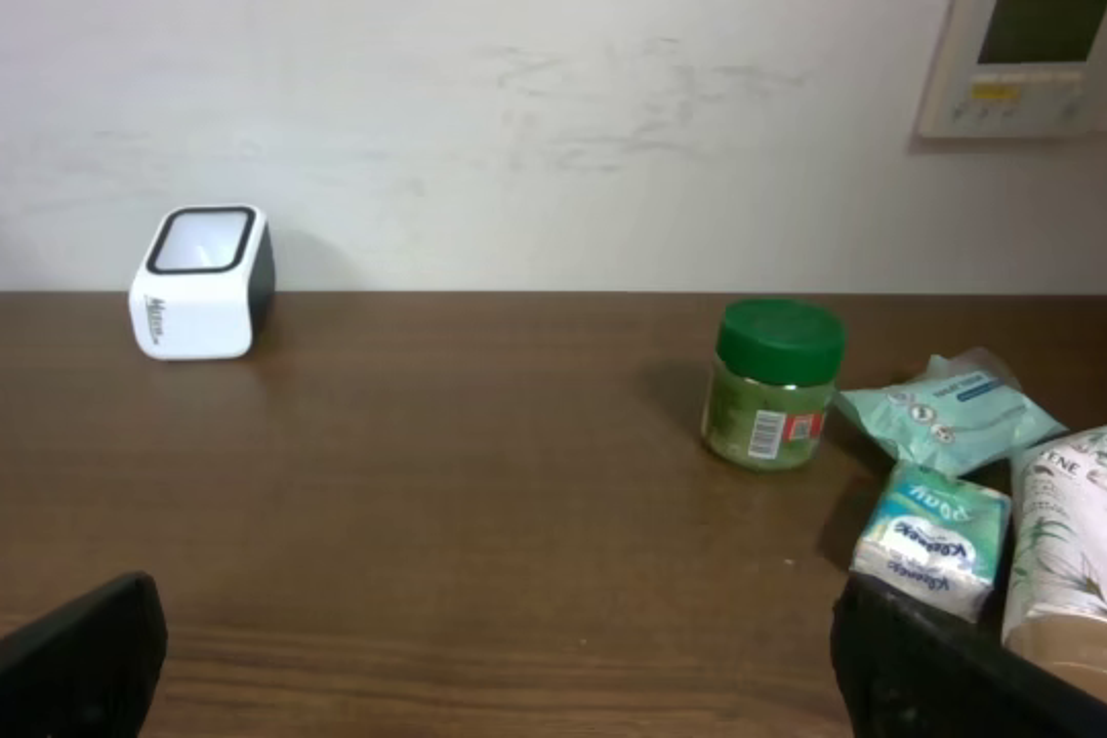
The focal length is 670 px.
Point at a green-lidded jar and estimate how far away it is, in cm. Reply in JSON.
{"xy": [780, 341], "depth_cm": 35.1}
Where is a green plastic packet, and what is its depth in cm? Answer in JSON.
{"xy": [950, 421], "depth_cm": 37.1}
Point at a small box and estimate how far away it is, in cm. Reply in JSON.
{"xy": [206, 277], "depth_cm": 50.1}
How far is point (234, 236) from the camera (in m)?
0.54
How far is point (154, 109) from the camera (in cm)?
56.8
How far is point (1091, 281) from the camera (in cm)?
60.6
